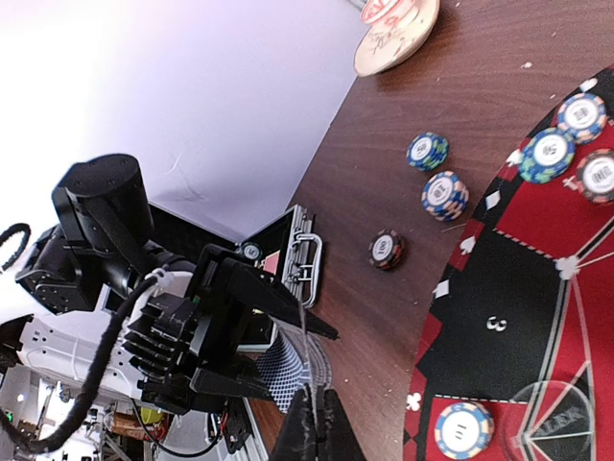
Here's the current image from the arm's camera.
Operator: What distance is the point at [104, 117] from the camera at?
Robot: Somewhere near 0.473 m.
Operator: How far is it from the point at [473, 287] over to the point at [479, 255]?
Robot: Roughly 0.025 m in a straight line.
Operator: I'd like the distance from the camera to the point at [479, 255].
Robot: Its depth is about 0.231 m.
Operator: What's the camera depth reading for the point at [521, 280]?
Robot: The point at [521, 280] sits about 0.192 m away.
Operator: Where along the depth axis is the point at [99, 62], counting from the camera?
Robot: Somewhere near 0.435 m.
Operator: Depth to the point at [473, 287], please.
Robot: The camera is 0.224 m from the point at [473, 287].
